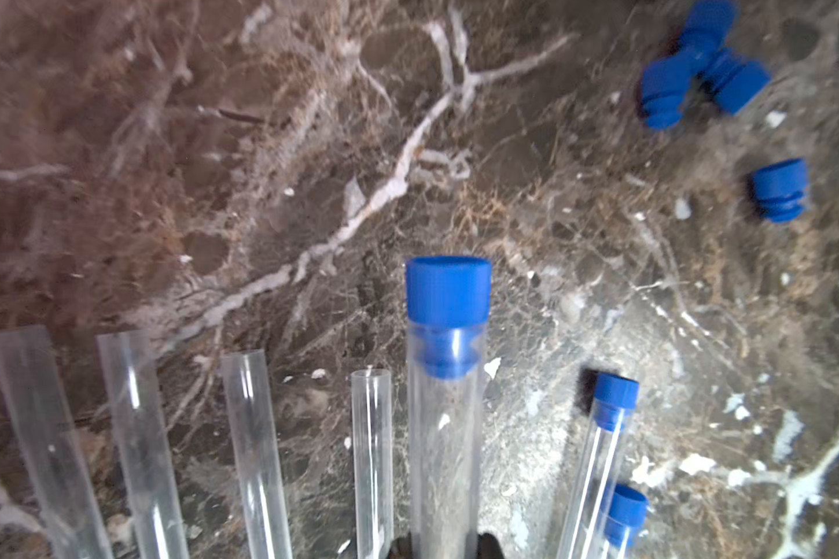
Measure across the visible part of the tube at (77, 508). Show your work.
True span ≈ 2.1 cm
Edges: (43, 519), (96, 502)
Span in pixels = sqrt((96 - 43)^2 + (519 - 502)^2) = 56 px
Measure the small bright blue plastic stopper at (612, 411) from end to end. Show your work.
True span ≈ 2.0 cm
Edges: (608, 431), (620, 377)
Span in pixels = sqrt((620 - 608)^2 + (431 - 377)^2) = 55 px
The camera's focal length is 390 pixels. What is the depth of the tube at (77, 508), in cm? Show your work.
Depth = focal length * true span / span in pixels = 390 * 2.1 / 56 = 14.6 cm
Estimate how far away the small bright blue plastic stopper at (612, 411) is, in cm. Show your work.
Depth = focal length * true span / span in pixels = 390 * 2.0 / 55 = 14.2 cm
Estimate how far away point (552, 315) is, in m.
0.160
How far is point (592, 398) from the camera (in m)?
0.164
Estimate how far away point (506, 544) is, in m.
0.167
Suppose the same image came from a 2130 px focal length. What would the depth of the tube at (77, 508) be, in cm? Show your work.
Depth = focal length * true span / span in pixels = 2130 * 2.1 / 56 = 79.9 cm
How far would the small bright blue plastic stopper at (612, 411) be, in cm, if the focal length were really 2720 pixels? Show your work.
Depth = focal length * true span / span in pixels = 2720 * 2.0 / 55 = 98.9 cm
